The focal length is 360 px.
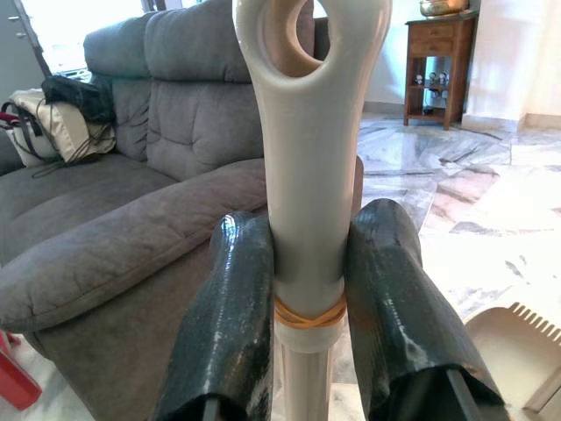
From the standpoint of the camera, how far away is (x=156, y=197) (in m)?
0.808

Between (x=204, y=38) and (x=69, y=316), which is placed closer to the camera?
(x=69, y=316)

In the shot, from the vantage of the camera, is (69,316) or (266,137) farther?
(69,316)

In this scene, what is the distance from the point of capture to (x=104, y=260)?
637mm

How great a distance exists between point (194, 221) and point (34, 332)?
0.327 meters

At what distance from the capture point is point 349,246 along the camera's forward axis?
0.092 meters

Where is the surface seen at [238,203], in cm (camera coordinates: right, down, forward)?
(-10.1, -1.4, 81.4)

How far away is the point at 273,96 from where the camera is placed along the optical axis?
6.9cm

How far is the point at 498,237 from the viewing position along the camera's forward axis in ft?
4.476

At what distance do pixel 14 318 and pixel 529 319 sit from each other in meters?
0.740

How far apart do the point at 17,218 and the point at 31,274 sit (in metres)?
0.612

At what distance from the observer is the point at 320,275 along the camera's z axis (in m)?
0.091

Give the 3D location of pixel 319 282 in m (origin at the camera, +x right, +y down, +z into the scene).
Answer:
(0.009, 0.019, 0.093)

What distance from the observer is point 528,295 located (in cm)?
109.9

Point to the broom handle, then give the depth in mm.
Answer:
(308, 149), 72 mm

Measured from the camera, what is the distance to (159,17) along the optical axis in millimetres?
1139

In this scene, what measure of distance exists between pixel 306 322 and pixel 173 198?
740 millimetres

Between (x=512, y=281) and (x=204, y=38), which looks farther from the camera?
(x=512, y=281)
